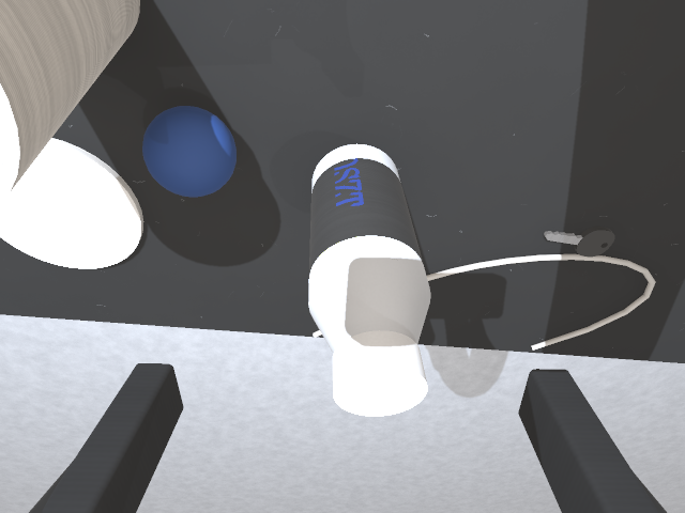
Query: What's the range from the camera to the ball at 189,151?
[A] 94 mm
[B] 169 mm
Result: B
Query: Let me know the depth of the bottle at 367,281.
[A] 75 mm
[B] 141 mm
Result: B
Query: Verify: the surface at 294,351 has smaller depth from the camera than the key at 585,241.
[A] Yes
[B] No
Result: B
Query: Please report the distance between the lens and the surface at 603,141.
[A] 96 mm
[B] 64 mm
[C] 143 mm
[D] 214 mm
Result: D
